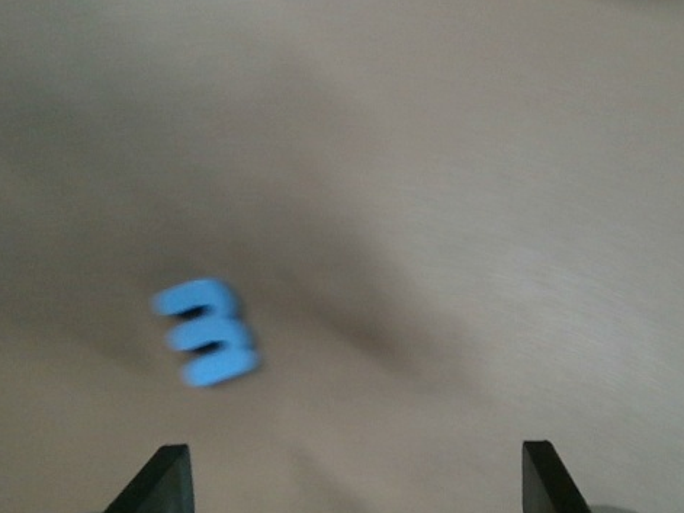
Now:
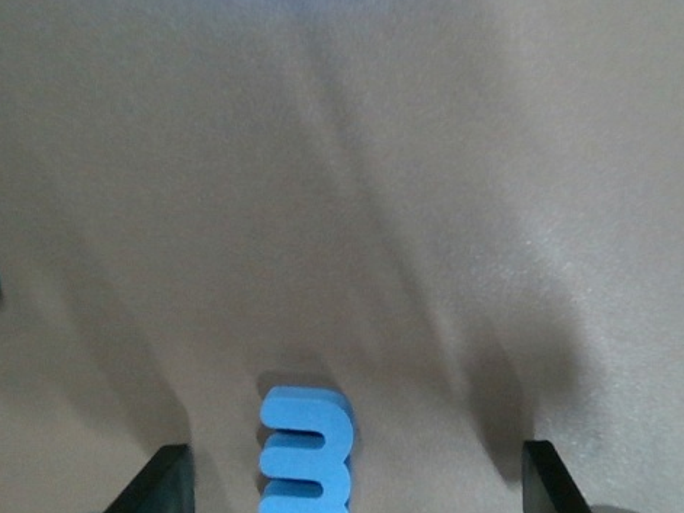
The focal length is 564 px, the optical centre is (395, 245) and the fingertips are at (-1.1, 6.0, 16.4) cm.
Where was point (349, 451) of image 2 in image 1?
[234, 308]
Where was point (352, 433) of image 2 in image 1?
[234, 297]
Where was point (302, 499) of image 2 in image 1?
[213, 355]
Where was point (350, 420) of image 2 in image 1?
[230, 289]
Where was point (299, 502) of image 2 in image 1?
[211, 358]
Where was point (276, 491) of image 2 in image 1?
[192, 357]
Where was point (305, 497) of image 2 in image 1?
[215, 353]
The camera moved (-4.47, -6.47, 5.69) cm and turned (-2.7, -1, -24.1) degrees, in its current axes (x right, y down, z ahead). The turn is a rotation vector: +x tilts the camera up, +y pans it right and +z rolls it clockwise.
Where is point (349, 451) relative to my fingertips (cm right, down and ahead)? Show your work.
In image 1: (234, 308)
Lens distortion: small
Without the rotation = (234, 308) rotated by (2.7, 1, 24.1) degrees = (238, 213)
Parallax in y = 213 − 451 = -238 px
Pixels from centre = 213 − 245 = -32 px
Depth = (focal length × move down − pixels from centre × move ahead) / parallax = (564 × (-6.47) − (-32) × 5.69) / (-238) = (-3649.08 − (-182.08)) / (-238) = -3467 / (-238) = 14.6 cm
Right of the camera = (x − centre x) × depth / focal length = (349 − 395) × 14.6 / 564 = -1.2 cm
Down from the camera = (y − centre y) × depth / focal length = (451 − 245) × 14.6 / 564 = 5.3 cm
From the fingertips = (right, down, depth) − fingertips = (-1.2, 5.3, 14.6) − (-1.1, 6.0, 16.4) = (-0.1, -0.7, -1.8) cm
Would closing now pinch that exact spot? yes
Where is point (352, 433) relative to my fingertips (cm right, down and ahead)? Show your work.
In image 1: (234, 297)
Lens distortion: small
Without the rotation = (234, 297) rotated by (2.7, 1, 24.1) degrees = (243, 203)
Parallax in y = 203 − 433 = -230 px
Pixels from centre = 203 − 245 = -42 px
Depth = (focal length × move down − pixels from centre × move ahead) / parallax = (564 × (-6.47) − (-42) × 5.69) / (-230) = (-3649.08 − (-238.98)) / (-230) = -3410.1 / (-230) = 14.8 cm
Right of the camera = (x − centre x) × depth / focal length = (352 − 395) × 14.8 / 564 = -1.1 cm
Down from the camera = (y − centre y) × depth / focal length = (433 − 245) × 14.8 / 564 = 4.9 cm
From the fingertips = (right, down, depth) − fingertips = (-1.1, 4.9, 14.8) − (-1.1, 6.0, 16.4) = (0.0, -1.1, -1.6) cm
Would closing now pinch that exact spot? maybe
